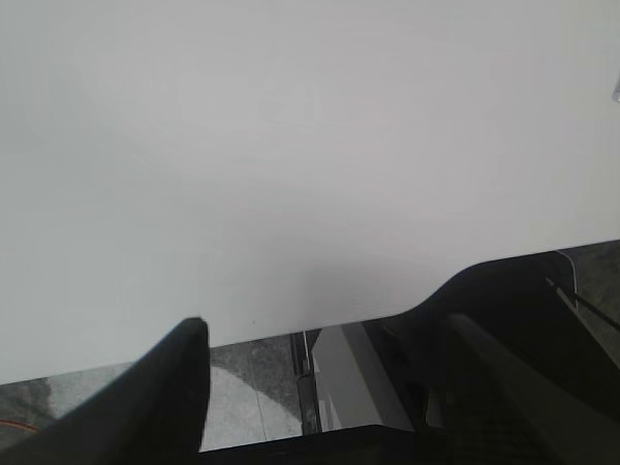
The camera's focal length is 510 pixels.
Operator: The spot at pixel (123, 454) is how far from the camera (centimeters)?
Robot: 7.5 cm
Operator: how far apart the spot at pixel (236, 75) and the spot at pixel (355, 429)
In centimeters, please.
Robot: 23.1 cm
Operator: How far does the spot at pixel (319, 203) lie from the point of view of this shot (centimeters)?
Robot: 31.0 cm
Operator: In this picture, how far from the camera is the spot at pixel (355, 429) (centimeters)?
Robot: 32.9 cm
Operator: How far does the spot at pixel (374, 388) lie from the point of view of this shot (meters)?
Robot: 0.738 m
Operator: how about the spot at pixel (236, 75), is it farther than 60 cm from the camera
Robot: no
